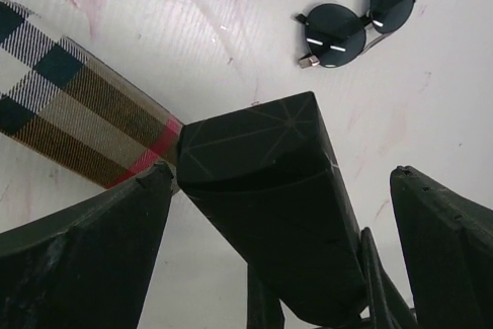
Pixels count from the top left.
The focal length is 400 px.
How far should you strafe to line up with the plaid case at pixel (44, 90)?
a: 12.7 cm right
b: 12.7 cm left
b

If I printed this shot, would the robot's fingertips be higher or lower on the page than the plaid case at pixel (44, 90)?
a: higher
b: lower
b

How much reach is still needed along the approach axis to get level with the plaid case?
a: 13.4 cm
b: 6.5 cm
b

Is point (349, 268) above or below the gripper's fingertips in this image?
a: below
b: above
a

